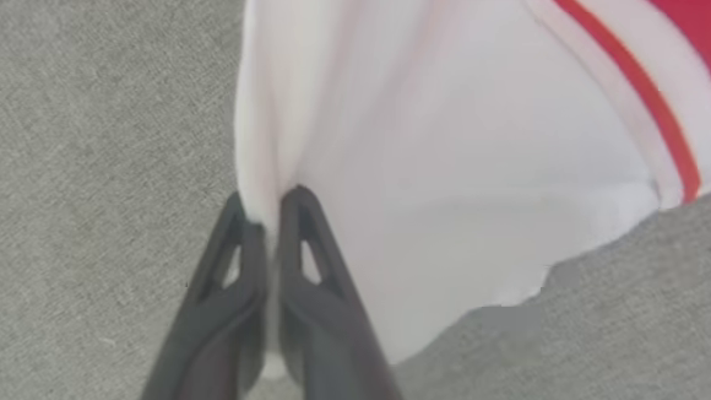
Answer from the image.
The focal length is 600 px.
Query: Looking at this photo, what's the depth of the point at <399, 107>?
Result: 15.4 cm.
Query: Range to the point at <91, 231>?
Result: 19.2 cm.
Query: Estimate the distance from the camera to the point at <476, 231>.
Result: 16.8 cm.
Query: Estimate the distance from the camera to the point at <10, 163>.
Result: 19.3 cm.
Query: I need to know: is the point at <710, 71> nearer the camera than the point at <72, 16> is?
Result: Yes.
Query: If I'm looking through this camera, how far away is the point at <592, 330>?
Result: 17.4 cm.
